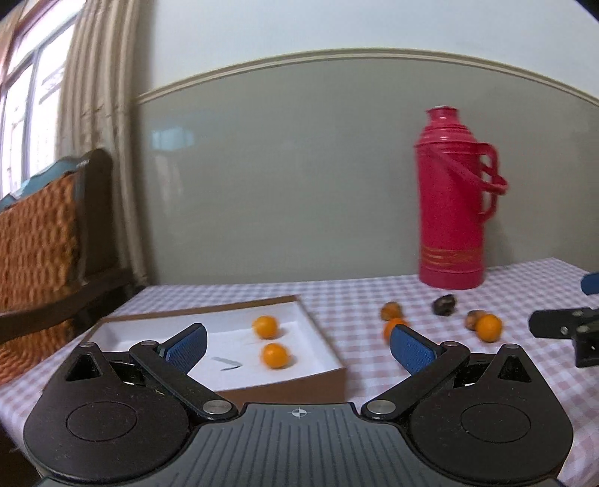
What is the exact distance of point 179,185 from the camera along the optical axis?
2.169 feet

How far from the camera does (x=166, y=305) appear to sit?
1.756ft

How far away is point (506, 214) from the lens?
57.1 cm

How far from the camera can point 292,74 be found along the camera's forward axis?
0.568 metres

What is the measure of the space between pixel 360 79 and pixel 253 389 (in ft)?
2.152

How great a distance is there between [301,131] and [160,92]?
429 mm

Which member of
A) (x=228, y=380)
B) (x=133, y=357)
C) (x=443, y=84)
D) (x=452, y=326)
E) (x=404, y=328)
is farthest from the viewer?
(x=443, y=84)

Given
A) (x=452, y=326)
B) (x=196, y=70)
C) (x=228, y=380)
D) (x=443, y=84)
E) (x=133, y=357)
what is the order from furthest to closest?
1. (x=196, y=70)
2. (x=443, y=84)
3. (x=452, y=326)
4. (x=228, y=380)
5. (x=133, y=357)

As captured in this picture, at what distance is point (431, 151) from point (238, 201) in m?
0.445

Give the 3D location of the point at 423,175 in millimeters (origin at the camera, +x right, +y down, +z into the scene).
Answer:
(245, -164, 498)

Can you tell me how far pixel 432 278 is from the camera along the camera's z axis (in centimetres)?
51.7

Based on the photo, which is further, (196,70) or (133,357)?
(196,70)

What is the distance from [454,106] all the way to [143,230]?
2.915 ft

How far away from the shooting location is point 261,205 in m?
0.648

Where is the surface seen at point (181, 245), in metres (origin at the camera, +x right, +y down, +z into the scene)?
(-0.315, -0.034, 0.697)

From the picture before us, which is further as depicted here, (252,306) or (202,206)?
(202,206)

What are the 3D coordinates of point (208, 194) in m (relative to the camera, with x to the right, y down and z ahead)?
(-0.225, -0.160, 0.657)

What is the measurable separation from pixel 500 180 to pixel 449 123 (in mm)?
163

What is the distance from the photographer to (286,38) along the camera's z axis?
55.8 centimetres

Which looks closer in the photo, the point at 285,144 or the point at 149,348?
the point at 149,348

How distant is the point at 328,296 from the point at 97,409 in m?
0.500

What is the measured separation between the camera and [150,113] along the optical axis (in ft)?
2.051

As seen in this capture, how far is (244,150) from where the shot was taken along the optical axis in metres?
0.624
